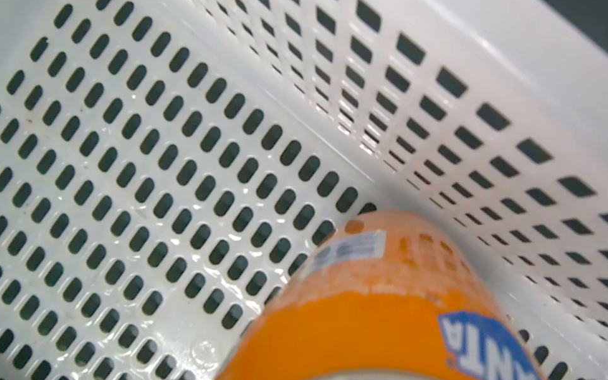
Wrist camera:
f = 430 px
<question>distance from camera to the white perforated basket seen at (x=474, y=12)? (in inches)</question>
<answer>2.5</answer>
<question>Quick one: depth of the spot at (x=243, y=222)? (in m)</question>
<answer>0.184</answer>
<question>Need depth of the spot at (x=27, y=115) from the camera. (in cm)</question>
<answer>19.2</answer>
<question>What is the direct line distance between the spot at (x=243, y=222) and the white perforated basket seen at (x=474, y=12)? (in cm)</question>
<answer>13.6</answer>
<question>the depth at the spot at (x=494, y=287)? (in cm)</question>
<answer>15.7</answer>
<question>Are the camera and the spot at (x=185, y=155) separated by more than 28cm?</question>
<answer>Nope</answer>
